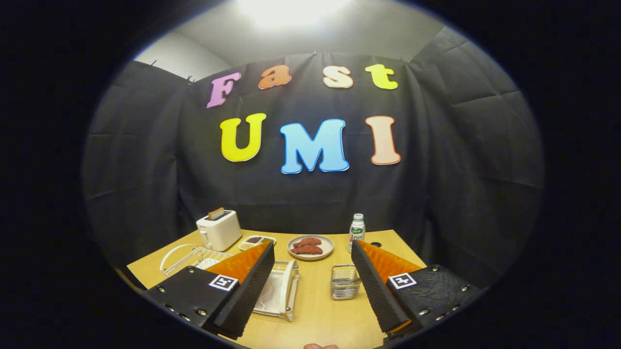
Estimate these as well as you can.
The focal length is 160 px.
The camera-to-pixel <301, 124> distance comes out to 30.1in.
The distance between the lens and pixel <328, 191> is 31.2in.
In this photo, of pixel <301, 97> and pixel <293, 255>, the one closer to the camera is pixel <293, 255>.
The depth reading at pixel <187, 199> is 32.6in.
